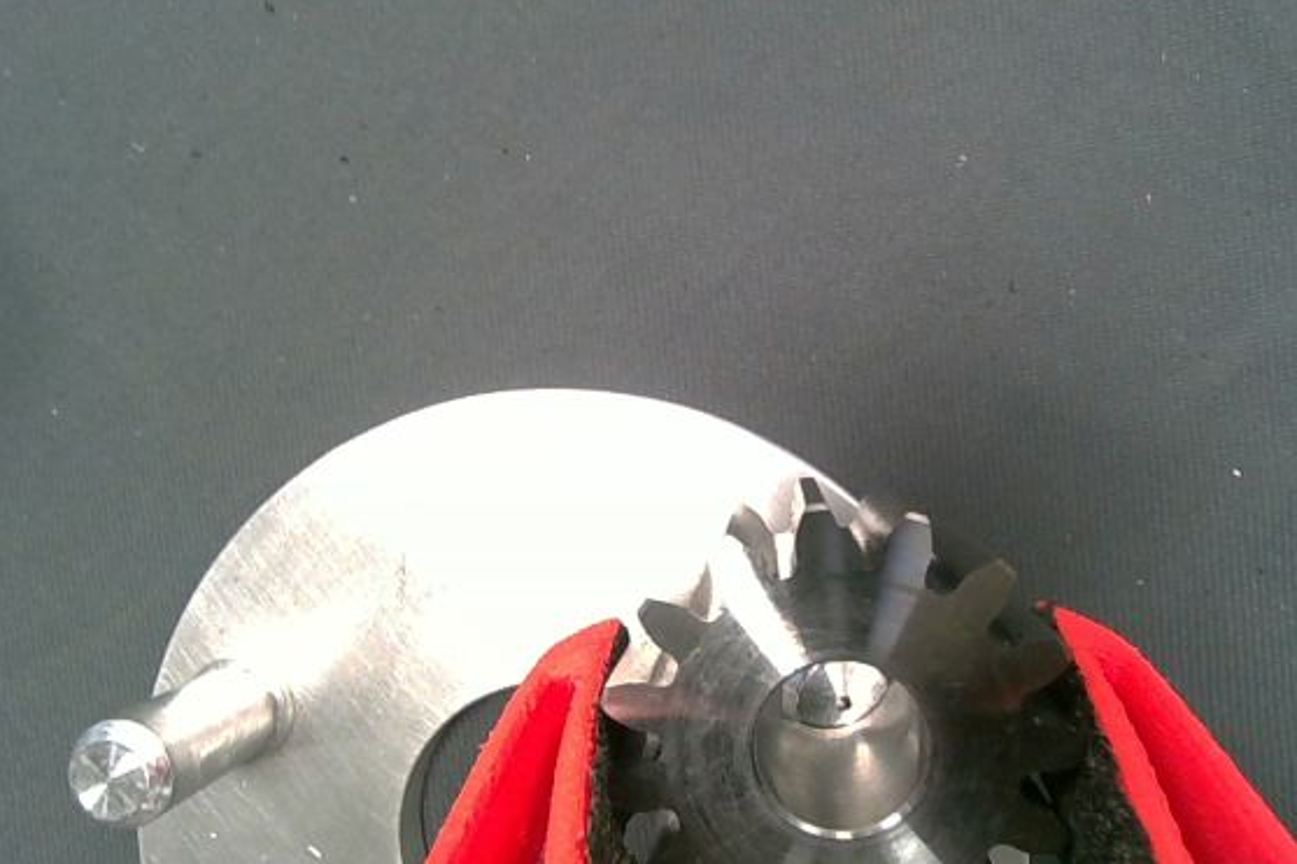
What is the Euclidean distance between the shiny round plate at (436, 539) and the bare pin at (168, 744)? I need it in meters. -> Approximately 0.041m
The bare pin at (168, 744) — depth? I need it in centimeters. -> Approximately 11.3cm
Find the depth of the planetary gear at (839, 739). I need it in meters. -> Approximately 0.078m
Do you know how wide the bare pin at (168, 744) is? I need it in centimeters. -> Approximately 1.3cm
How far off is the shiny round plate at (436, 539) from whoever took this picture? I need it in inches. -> Approximately 5.1in
